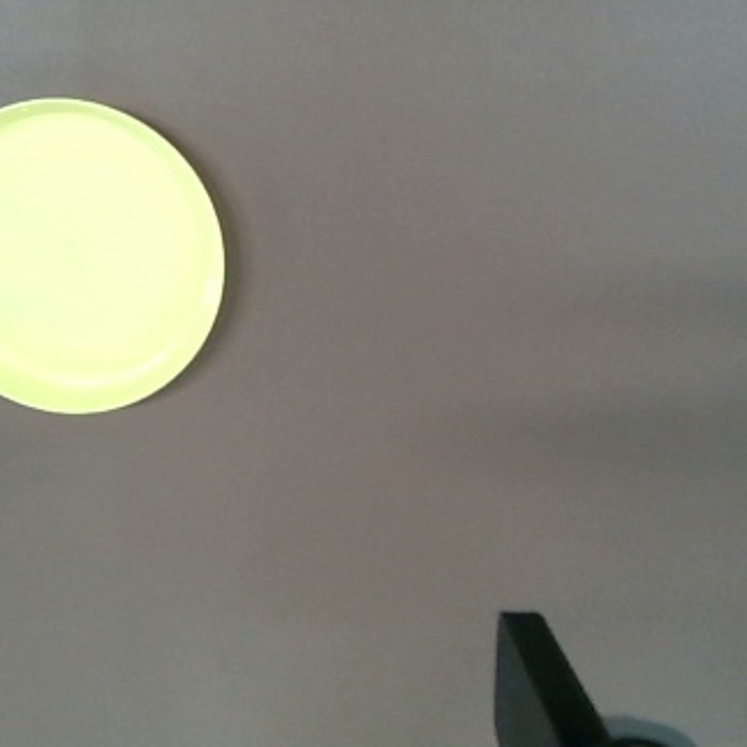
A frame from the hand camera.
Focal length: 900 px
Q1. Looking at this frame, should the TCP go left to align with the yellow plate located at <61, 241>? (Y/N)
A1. Y

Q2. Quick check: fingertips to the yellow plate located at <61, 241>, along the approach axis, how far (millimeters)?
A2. 375 millimeters

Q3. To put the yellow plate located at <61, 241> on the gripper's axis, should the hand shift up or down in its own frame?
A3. up

